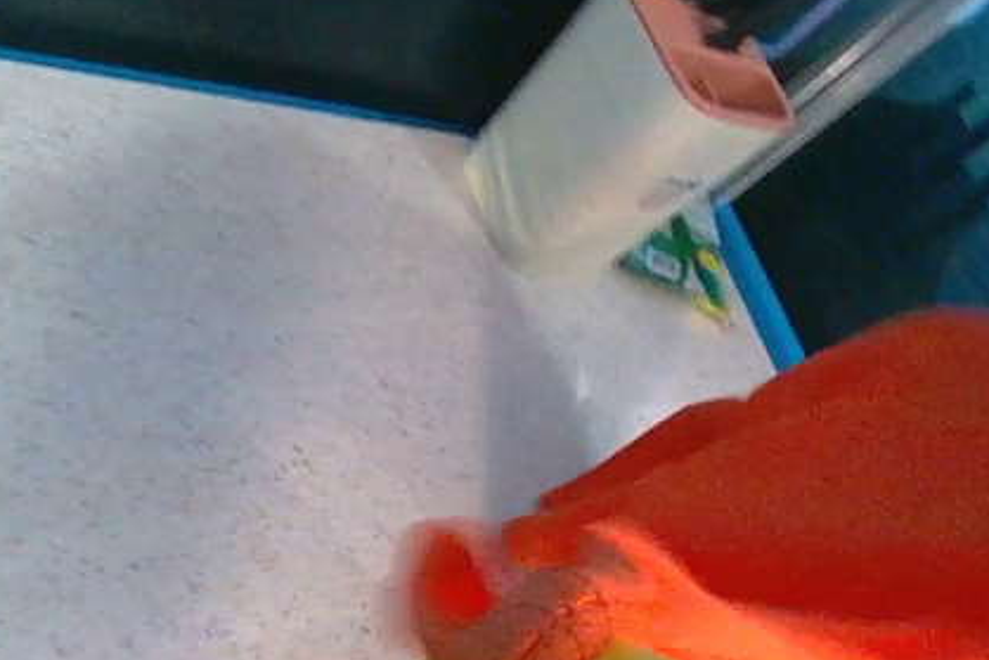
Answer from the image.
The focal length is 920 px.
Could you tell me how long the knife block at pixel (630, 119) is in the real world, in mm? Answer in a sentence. From one end to the other, the knife block at pixel (630, 119) is roughly 223mm.
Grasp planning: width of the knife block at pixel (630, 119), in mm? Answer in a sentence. The breadth of the knife block at pixel (630, 119) is about 145mm.
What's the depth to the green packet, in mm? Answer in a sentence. The distance between the lens and the green packet is 803mm.
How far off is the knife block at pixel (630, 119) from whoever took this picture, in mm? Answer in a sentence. The distance between the camera and the knife block at pixel (630, 119) comes out to 593mm.
